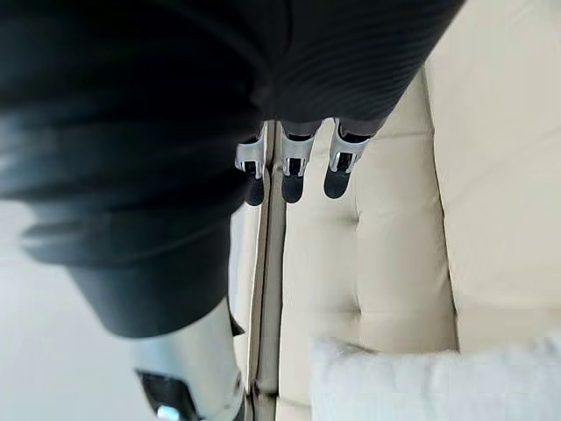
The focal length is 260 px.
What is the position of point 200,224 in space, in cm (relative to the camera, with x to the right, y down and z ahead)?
(-1.8, 0.1, 6.5)

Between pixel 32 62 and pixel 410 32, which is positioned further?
pixel 410 32

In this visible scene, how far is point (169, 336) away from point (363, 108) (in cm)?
9.5

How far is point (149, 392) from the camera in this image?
8.4 centimetres

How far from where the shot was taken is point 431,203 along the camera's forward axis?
51.3 centimetres

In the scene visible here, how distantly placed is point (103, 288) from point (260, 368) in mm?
666

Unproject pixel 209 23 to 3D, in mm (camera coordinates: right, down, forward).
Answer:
(-12, -36, 48)

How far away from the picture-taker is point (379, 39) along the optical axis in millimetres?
63

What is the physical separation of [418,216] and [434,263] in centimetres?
9.4

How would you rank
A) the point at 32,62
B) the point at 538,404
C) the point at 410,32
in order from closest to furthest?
1. the point at 32,62
2. the point at 410,32
3. the point at 538,404

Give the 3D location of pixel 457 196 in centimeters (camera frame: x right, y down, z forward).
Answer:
(29.8, -4.1, 43.2)

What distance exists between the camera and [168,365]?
0.257 ft

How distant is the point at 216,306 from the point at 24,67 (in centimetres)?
6.7

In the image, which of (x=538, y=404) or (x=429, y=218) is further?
(x=429, y=218)

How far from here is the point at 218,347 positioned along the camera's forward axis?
0.085 metres

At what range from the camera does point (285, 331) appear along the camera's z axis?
2.025 feet

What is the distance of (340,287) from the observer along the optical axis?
57.0 cm

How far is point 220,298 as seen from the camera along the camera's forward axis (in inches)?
3.14

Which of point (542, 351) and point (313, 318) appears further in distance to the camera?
point (313, 318)

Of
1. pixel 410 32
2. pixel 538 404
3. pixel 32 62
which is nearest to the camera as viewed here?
pixel 32 62

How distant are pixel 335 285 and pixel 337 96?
0.538 meters

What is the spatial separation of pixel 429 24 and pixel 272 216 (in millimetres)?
670

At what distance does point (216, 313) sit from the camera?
81 millimetres
